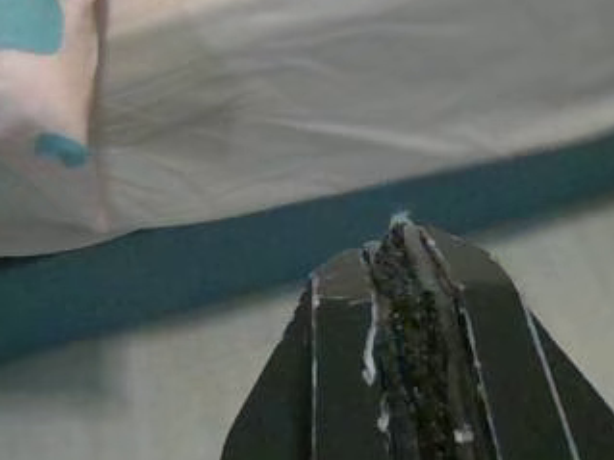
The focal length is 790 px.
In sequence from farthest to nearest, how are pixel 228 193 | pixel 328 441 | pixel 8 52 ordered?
pixel 228 193 → pixel 8 52 → pixel 328 441

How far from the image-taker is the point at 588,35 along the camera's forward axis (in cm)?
62.5

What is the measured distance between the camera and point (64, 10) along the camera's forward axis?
0.474 m

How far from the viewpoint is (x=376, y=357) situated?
0.248ft

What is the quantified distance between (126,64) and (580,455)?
21.11 inches

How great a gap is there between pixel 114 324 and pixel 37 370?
0.111 meters

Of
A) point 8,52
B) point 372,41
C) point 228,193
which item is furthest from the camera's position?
point 228,193

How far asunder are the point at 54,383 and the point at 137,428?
0.117 meters

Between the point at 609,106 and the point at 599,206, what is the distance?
22.0 centimetres

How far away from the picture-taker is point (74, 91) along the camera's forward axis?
1.533ft

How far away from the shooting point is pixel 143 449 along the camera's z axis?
841 mm

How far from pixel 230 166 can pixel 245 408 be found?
0.583m

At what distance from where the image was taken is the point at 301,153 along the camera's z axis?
0.658 meters

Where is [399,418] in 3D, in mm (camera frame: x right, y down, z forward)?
(8, 16, 70)

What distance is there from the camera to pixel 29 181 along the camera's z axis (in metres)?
0.494

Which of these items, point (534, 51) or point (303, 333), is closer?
point (303, 333)

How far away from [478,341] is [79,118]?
1.414ft

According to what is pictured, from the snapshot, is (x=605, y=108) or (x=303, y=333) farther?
(x=605, y=108)

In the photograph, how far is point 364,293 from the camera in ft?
0.275

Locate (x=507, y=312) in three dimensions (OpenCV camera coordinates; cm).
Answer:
(2.0, 0.8, 7.8)

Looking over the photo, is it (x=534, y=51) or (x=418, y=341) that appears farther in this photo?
(x=534, y=51)

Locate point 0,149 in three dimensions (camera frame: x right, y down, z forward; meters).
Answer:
(-0.179, -0.048, 0.466)

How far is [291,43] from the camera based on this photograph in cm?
57.4
